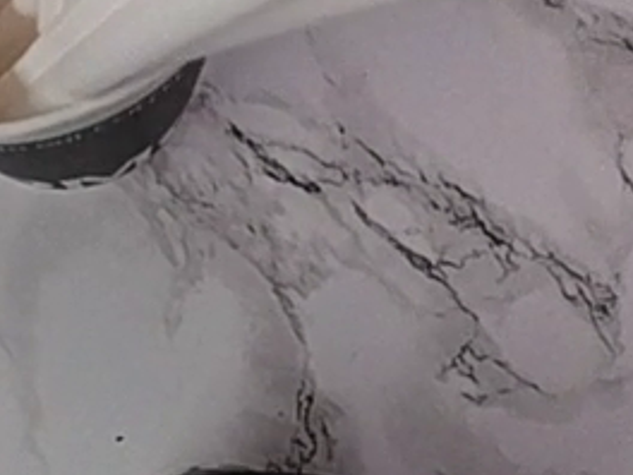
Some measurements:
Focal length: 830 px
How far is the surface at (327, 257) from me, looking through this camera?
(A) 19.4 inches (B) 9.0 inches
B
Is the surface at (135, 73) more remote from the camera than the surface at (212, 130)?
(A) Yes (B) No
B
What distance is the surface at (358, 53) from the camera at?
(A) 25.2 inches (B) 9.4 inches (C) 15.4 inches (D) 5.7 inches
B
